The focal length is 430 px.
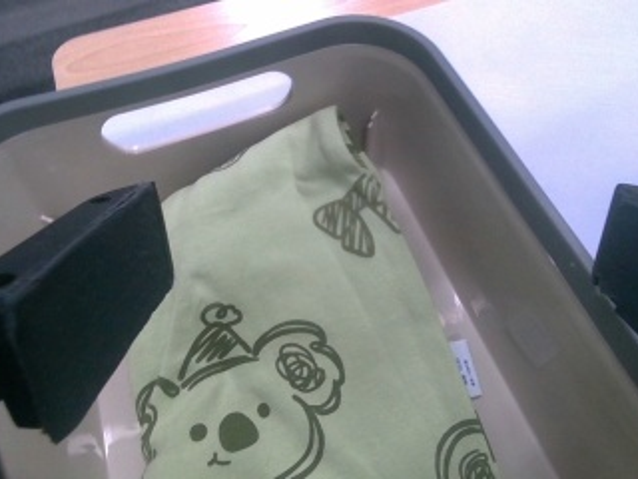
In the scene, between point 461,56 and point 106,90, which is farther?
point 461,56

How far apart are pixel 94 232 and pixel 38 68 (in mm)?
1393

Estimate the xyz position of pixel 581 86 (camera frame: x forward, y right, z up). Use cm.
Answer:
(27.5, 17.6, 10.2)

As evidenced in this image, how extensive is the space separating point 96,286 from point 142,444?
0.12 meters

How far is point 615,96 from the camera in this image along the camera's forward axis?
269mm

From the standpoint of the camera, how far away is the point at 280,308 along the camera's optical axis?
0.17 m

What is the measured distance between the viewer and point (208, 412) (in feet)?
0.53

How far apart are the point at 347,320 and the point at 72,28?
4.710ft

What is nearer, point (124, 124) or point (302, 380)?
point (302, 380)

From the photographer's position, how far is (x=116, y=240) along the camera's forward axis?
7.4 centimetres

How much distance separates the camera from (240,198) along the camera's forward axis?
0.19 meters

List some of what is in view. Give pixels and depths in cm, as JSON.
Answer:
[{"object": "bin", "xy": [467, 122], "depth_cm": 15.7}, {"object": "cloth", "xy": [310, 300], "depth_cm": 17.6}]

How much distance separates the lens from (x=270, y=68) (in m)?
0.18

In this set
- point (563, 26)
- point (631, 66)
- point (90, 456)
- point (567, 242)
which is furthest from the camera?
point (563, 26)

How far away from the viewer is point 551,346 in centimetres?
14.8

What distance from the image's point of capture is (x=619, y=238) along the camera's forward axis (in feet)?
0.23

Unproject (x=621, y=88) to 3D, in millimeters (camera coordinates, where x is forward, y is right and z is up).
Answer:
(273, 203, 101)

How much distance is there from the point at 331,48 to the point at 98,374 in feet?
0.53
